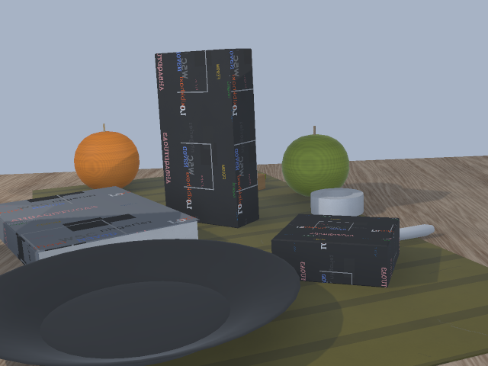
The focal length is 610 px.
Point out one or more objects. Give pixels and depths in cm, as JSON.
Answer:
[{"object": "box", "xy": [340, 248], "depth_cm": 41.4}, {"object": "plate", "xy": [139, 301], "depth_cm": 39.5}]

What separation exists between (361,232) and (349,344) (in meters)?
0.119

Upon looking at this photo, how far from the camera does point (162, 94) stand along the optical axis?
1.958 feet

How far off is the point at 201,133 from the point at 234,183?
0.058 meters

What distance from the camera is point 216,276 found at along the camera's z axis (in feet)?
1.387

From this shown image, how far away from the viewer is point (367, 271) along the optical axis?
41.0cm

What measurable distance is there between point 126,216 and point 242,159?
4.65 inches

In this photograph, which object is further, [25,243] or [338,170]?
[338,170]

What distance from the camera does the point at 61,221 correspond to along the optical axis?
54.0cm

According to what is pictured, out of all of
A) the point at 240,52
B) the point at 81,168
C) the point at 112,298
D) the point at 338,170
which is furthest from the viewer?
the point at 81,168

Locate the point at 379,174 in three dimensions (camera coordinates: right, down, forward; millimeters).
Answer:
(181, -12, 812)

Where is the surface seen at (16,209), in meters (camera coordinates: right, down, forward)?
(-0.224, 0.026, 0.597)

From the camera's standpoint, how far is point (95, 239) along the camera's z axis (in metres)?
0.476

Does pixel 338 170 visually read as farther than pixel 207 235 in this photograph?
Yes

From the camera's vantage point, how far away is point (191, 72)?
571 millimetres

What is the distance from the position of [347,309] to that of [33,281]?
0.685 ft

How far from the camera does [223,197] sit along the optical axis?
0.577 meters

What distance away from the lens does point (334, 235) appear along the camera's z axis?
0.432 metres
